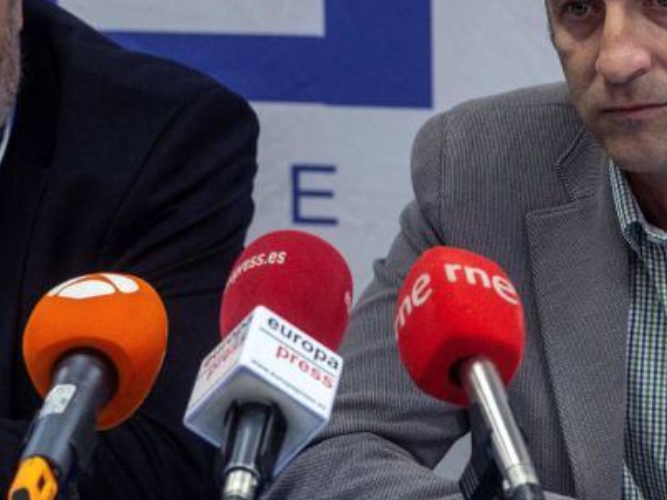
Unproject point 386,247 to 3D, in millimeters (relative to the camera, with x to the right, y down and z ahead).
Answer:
(98, -5, 7738)

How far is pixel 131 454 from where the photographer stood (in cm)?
597

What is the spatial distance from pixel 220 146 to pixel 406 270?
0.66 metres

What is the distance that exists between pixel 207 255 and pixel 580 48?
3.39 ft

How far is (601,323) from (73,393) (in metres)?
2.04

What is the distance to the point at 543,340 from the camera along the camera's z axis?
6.11m

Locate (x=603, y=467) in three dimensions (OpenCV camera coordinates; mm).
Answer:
(380, 307, 5923)

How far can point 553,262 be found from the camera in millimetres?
6181

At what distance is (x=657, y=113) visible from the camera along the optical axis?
577 cm

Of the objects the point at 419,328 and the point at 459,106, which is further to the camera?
the point at 459,106

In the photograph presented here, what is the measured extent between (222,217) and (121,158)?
19 centimetres

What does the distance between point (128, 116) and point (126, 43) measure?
0.98 m

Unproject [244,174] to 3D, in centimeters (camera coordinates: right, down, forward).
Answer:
(-15, -12, 689)

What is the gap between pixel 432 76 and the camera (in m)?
7.65

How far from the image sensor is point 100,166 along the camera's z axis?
22.1 ft

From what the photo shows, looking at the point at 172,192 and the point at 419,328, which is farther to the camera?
the point at 172,192

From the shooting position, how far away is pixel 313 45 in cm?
769

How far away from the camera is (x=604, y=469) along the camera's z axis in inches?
233

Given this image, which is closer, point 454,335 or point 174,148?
point 454,335

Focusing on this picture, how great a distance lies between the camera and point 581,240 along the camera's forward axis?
617 centimetres

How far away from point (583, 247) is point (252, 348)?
2.18 meters
